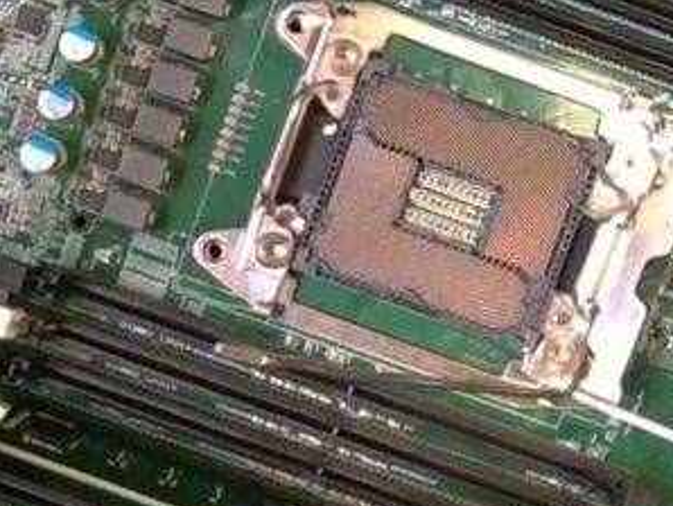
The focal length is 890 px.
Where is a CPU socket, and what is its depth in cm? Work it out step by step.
Position in the image: (441, 193)
Endpoints: (331, 163), (568, 250)
Size in pixels = sqrt((568 - 331)**2 + (250 - 163)**2) = 252 px
Physical size ~ 5.9 cm
Distance = focal length * physical size / size in pixels = 890 * 5.9 / 252 = 20.8 cm
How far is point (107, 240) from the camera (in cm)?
21.2
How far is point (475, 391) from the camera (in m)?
0.209
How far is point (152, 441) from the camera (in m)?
0.212
